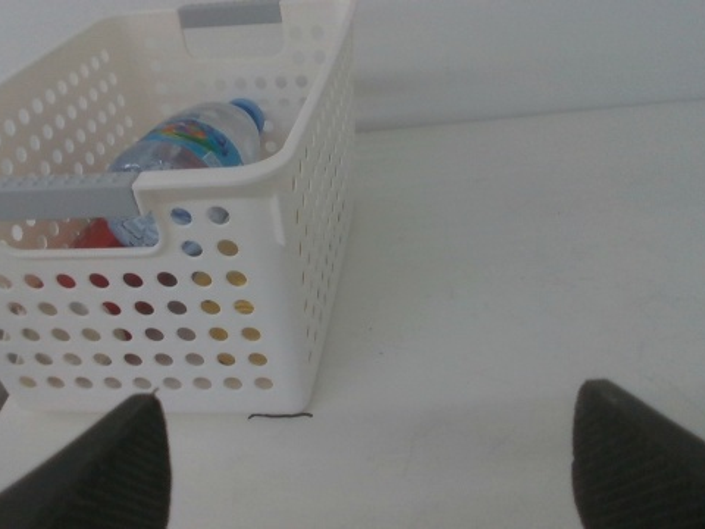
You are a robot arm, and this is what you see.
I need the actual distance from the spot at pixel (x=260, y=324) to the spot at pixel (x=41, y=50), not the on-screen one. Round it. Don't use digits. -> Seventeen inches
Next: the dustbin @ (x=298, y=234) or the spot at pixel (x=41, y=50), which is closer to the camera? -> The dustbin @ (x=298, y=234)
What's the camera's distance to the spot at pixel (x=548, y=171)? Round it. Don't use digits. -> Twenty-one inches
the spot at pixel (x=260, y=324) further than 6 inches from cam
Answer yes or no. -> Yes
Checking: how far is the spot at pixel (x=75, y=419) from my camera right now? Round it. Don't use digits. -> Fourteen inches
